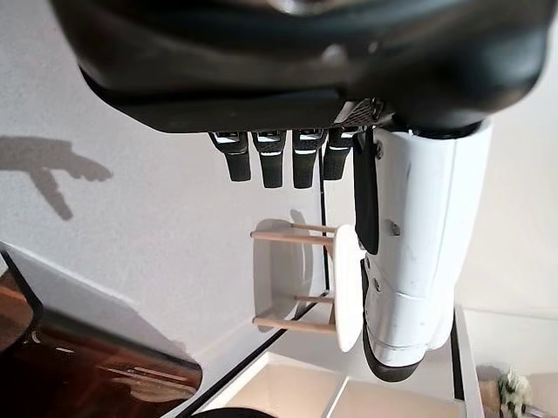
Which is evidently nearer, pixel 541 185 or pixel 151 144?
pixel 151 144

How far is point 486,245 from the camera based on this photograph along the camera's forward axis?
1326mm

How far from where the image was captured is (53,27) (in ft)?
1.88

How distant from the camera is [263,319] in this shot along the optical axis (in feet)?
3.70

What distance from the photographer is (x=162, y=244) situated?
777 mm

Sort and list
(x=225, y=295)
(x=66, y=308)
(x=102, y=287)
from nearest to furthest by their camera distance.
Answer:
(x=66, y=308) < (x=102, y=287) < (x=225, y=295)

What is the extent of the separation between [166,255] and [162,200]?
154mm

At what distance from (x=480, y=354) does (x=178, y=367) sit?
1469mm

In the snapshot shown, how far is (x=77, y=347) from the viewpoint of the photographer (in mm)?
322

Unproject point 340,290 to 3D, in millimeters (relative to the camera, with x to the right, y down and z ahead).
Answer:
(157, 252, 824)

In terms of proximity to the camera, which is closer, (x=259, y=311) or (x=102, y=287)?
(x=102, y=287)

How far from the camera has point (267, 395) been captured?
3.389 feet

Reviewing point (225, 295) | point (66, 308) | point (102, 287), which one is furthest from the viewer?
point (225, 295)

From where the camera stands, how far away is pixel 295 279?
1.37 metres

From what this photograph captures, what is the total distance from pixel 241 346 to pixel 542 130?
4.711ft

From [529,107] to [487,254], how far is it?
0.66 meters

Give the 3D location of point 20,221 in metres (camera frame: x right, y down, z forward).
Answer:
(-0.501, 0.032, 0.528)

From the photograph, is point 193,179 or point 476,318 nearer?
point 193,179

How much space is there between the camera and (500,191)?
4.061 feet

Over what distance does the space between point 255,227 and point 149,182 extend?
0.47 meters

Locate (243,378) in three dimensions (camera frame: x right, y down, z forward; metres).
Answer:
(-0.146, 0.587, 0.951)

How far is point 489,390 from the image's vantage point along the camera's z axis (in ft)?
3.76

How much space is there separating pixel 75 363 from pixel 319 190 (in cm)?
138.7
